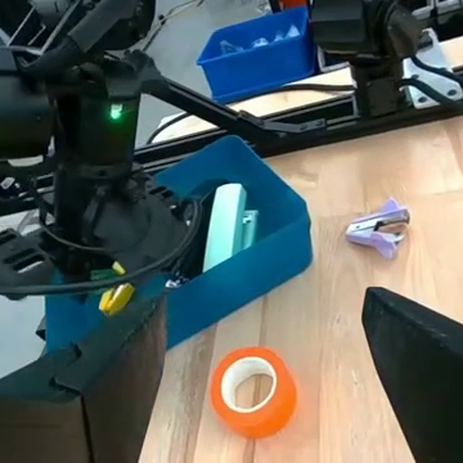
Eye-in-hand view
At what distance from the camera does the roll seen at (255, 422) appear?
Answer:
28.8 cm
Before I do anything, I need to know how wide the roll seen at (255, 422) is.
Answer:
6.6 cm
